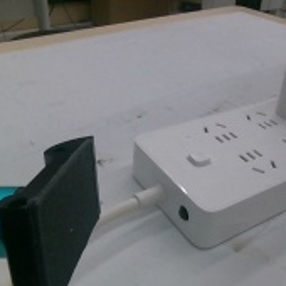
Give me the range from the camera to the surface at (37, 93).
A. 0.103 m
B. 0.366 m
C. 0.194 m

B. 0.366 m

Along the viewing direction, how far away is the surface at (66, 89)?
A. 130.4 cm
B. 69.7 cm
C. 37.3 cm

C. 37.3 cm

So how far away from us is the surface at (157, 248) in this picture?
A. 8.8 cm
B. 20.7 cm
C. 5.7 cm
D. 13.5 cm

B. 20.7 cm

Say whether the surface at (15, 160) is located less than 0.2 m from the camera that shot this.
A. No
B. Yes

A. No

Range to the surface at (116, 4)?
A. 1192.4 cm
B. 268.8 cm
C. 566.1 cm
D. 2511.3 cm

B. 268.8 cm

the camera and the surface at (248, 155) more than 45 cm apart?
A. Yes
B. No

B. No

